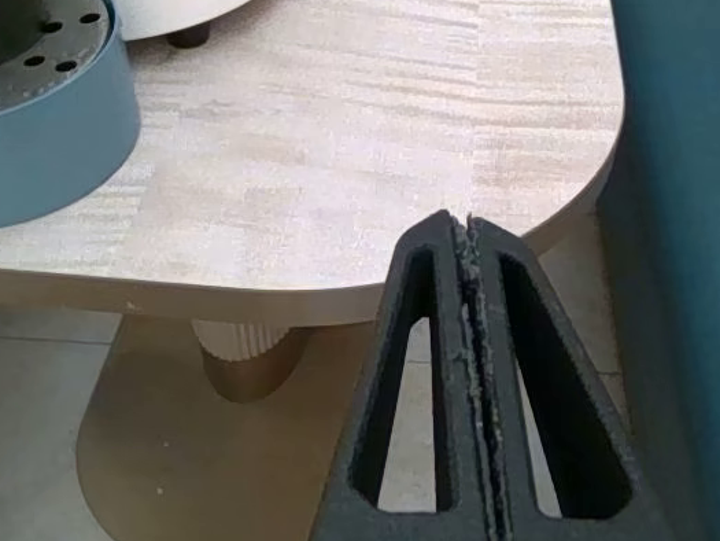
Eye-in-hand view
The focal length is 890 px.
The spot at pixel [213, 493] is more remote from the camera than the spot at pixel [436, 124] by 26.1in.
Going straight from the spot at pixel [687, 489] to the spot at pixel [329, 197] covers 18.3in.
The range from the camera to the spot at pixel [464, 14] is 17.9in.
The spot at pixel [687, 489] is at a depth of 26.7in.
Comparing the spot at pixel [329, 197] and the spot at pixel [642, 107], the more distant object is the spot at pixel [642, 107].
